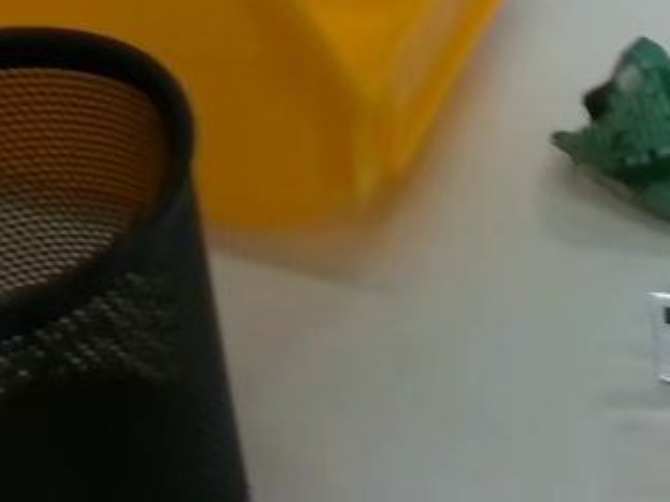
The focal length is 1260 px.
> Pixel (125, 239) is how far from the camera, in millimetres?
around 191 millimetres
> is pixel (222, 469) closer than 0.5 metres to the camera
yes
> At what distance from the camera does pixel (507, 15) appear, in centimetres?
around 42.4 centimetres
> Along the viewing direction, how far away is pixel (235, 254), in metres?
around 0.343 metres
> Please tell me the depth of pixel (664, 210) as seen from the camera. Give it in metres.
around 0.333 metres
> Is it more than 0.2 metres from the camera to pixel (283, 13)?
yes
